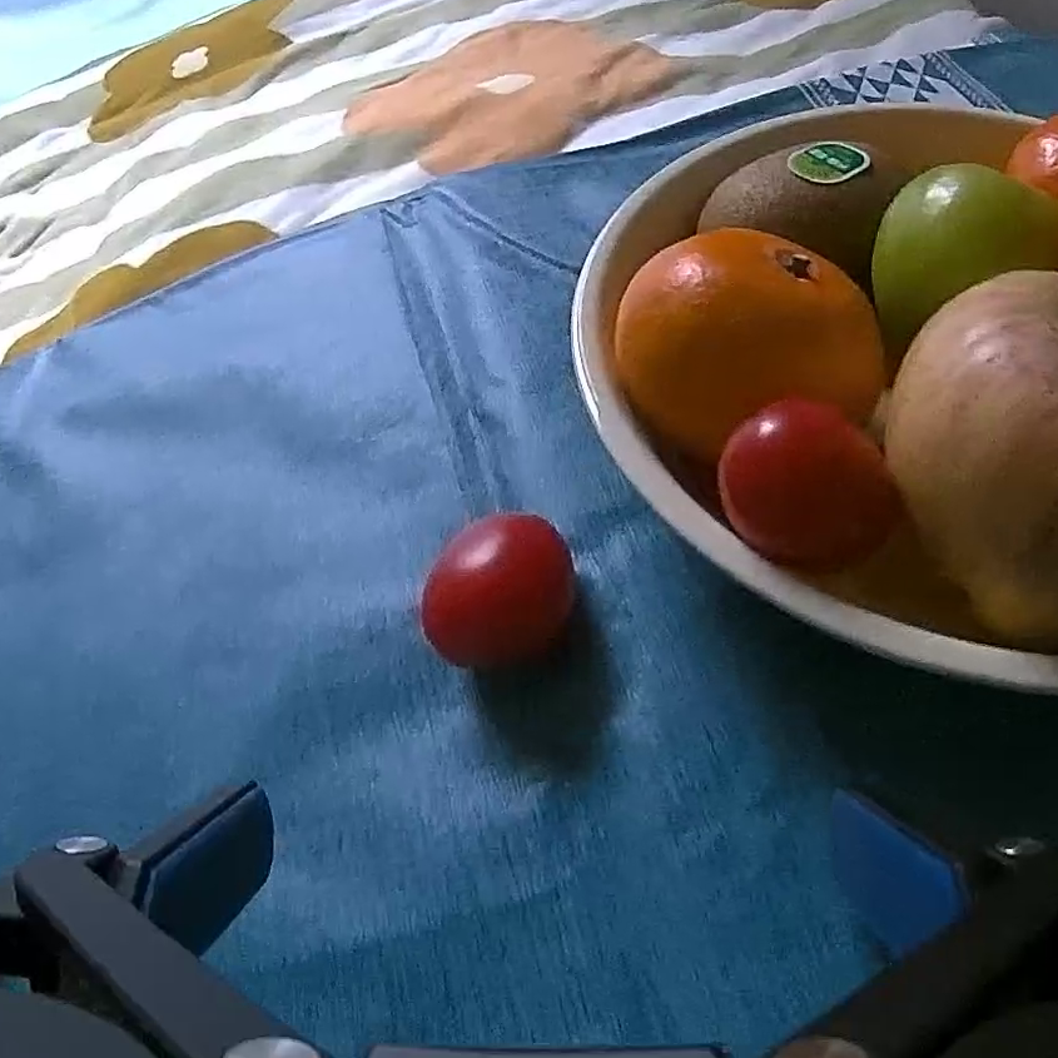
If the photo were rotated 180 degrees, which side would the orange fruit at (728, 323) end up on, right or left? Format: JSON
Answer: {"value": "left"}
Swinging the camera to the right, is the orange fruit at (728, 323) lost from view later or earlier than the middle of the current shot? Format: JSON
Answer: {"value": "later"}
